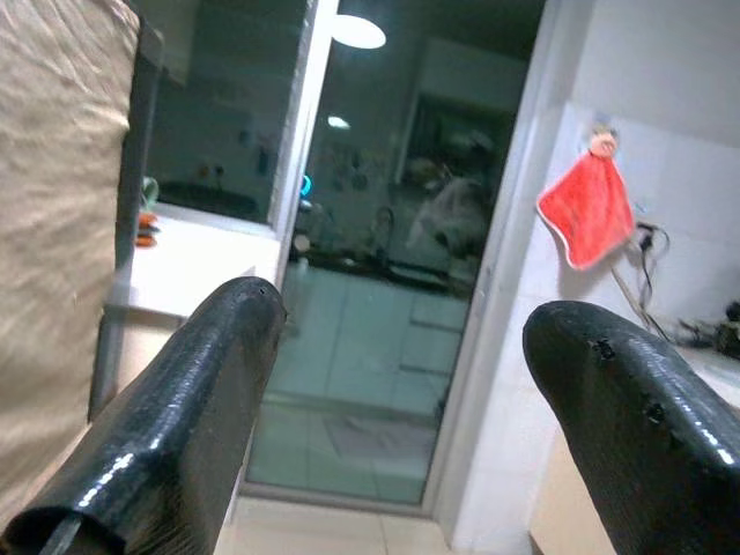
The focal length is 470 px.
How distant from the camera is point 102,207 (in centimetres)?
42.4

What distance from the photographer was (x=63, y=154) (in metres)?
0.35

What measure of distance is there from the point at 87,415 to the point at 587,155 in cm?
109.9

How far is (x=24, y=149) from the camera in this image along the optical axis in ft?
1.02

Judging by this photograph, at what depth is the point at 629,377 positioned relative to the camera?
0.227 feet

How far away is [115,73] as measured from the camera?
0.39 metres

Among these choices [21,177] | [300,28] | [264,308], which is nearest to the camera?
[264,308]

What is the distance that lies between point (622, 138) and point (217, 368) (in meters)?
1.26

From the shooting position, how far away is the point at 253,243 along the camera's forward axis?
3.406 feet

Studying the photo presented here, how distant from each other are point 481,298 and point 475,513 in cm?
55.7

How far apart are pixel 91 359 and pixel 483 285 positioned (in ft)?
3.27

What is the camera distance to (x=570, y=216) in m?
1.11

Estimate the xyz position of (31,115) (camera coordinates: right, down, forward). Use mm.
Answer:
(-214, -105, 311)

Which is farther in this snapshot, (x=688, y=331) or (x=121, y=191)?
(x=688, y=331)

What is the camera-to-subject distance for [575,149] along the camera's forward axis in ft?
3.68

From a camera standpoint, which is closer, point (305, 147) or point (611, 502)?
point (611, 502)

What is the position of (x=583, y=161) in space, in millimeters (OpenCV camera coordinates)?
(514, -271, 1103)

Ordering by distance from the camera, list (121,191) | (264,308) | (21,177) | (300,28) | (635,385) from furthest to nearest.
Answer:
(300,28), (121,191), (21,177), (264,308), (635,385)

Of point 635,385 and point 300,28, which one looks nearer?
point 635,385

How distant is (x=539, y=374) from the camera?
0.322 feet

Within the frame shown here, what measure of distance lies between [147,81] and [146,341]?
35.2cm

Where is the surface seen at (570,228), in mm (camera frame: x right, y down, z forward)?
(484, -114, 1105)

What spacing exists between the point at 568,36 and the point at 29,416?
128.0cm
